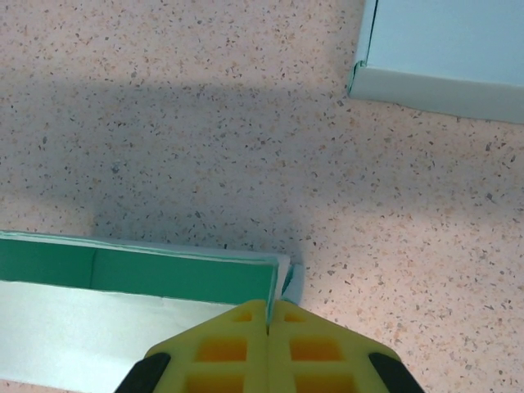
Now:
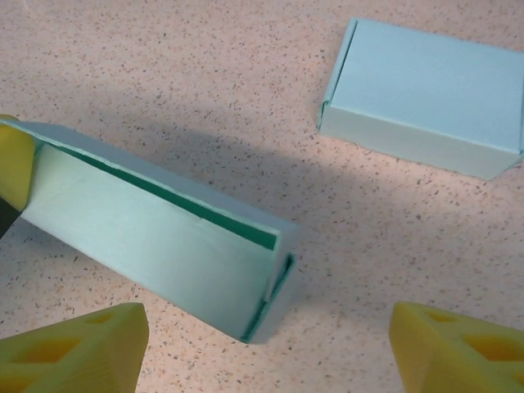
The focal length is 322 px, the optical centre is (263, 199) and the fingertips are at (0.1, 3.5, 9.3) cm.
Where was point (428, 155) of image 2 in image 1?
[503, 112]
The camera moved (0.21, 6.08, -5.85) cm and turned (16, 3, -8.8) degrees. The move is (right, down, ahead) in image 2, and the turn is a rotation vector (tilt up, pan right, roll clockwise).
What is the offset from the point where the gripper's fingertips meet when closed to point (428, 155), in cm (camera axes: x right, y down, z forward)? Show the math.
In image 1: (503, 112)
Lens distortion: small
Corrected for the turn = (503, 112) rotated by (-16, -3, 8.8) degrees = (477, 239)
Parallax in y = 239 - 155 = 84 px
Pixels from centre = 239 - 199 = 40 px
Depth = (focal length · move down - pixels from centre · move ahead) / parallax = (322 · 6.08 - 40 · (-5.85)) / 84 = (1957.76 - (-234)) / 84 = 2191.76 / 84 = 26.1 cm
Right of the camera = (x - centre x) · depth / focal length = (428 - 263) · 26.1 / 322 = 13.4 cm
Down from the camera = (y - centre y) · depth / focal length = (155 - 199) · 26.1 / 322 = -3.6 cm
Offset = (right, down, depth) - fingertips = (13.4, -3.6, 26.1) - (0.1, 3.5, 9.3) = (13.3, -7.1, 16.8) cm
Between the fingers? no
